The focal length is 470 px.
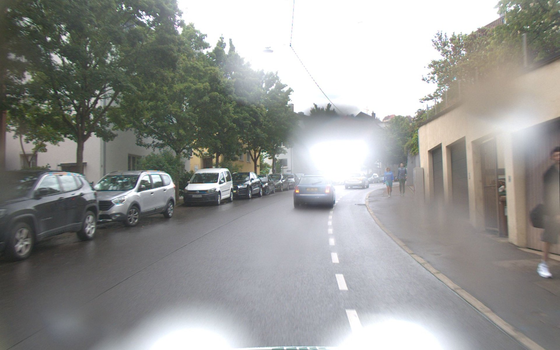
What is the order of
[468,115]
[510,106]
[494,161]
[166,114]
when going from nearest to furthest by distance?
[510,106], [494,161], [468,115], [166,114]

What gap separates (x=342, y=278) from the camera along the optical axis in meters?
7.05

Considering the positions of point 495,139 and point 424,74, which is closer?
point 495,139

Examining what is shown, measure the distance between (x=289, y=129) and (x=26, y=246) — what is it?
32894mm

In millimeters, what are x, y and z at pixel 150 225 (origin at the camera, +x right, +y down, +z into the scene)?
(-4083, 1553, 14329)

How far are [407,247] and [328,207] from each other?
1008 cm

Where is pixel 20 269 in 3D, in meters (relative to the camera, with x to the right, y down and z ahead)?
(-4.65, 1.62, 8.29)

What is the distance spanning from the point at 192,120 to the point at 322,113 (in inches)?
1647

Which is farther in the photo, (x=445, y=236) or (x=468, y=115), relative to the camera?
(x=468, y=115)

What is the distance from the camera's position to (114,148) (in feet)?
85.6

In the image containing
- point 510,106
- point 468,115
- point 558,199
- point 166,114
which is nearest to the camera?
point 558,199

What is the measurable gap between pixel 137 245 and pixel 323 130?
54.8 metres

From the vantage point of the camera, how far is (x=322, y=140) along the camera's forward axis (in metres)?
63.4

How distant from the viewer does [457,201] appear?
583 inches

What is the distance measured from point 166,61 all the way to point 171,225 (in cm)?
599

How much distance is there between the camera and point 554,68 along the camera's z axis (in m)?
8.08

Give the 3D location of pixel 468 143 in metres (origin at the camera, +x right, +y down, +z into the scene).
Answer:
(5.04, -0.76, 12.88)

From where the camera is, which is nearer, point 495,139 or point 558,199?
point 558,199

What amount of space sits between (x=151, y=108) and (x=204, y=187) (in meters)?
4.71

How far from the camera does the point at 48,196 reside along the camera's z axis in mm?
9622

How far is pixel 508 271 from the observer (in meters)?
7.16

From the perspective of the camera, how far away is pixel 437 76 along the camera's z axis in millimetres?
42231

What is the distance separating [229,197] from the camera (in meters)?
26.1
